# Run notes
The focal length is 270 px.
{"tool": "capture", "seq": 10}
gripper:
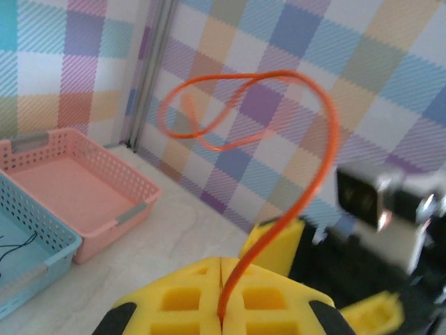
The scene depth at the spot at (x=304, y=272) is 252 millimetres.
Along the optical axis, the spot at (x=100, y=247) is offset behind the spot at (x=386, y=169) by 310 millimetres.
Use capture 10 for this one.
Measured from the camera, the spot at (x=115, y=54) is 678 millimetres away.
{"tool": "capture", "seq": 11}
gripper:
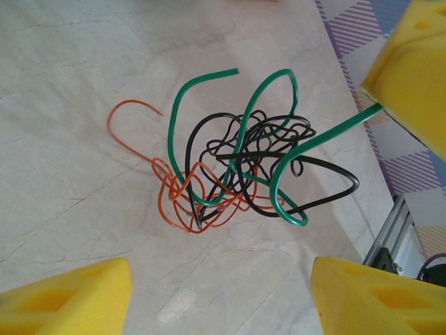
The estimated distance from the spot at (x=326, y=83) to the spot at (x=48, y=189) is 480 millimetres.
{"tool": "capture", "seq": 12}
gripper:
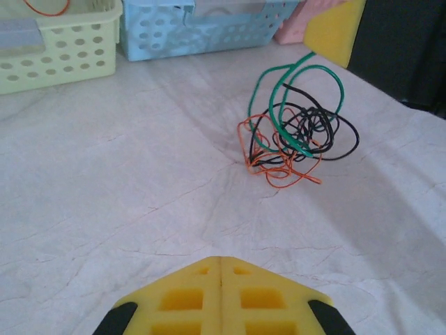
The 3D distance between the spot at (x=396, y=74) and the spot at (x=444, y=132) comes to 382 millimetres.
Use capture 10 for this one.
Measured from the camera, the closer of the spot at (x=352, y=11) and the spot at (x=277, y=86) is the spot at (x=352, y=11).
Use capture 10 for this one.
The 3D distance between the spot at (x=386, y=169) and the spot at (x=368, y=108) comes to 449 millimetres.
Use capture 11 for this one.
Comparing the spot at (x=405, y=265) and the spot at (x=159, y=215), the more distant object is the spot at (x=405, y=265).
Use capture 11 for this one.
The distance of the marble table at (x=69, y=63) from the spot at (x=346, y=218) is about 416 millimetres.
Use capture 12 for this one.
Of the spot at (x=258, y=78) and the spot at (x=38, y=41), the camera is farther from the spot at (x=258, y=78).
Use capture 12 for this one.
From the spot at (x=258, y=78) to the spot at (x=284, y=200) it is 158 millimetres.
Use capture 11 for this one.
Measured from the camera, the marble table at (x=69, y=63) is 203 millimetres away.
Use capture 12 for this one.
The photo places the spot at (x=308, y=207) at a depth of 296 millimetres.
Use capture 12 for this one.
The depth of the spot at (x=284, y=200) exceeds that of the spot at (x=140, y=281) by 67 millimetres.
